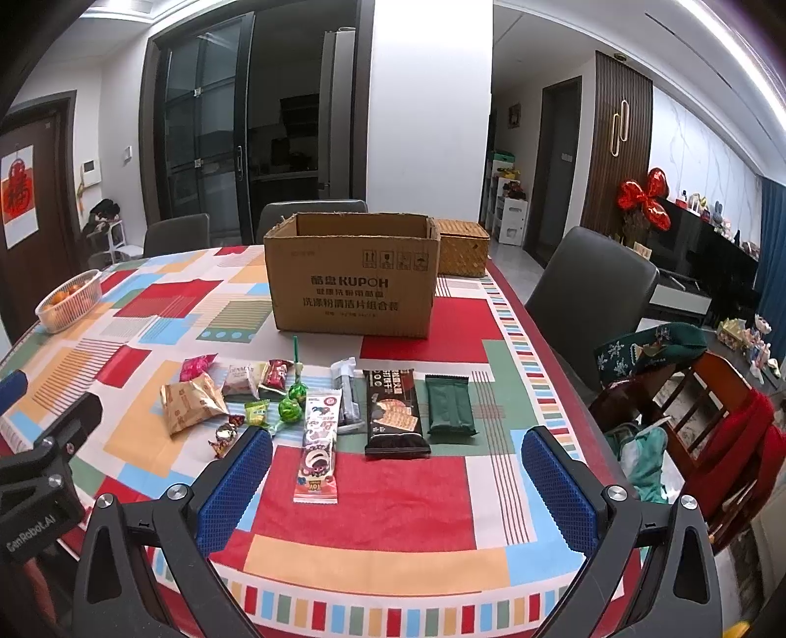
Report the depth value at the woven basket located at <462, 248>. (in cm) 61.2 centimeters
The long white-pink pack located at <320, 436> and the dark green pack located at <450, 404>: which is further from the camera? the dark green pack
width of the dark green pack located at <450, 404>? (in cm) 4.9 centimeters
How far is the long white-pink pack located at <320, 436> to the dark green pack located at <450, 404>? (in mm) 142 millimeters
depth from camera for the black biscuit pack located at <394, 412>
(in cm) 30.3 centimeters
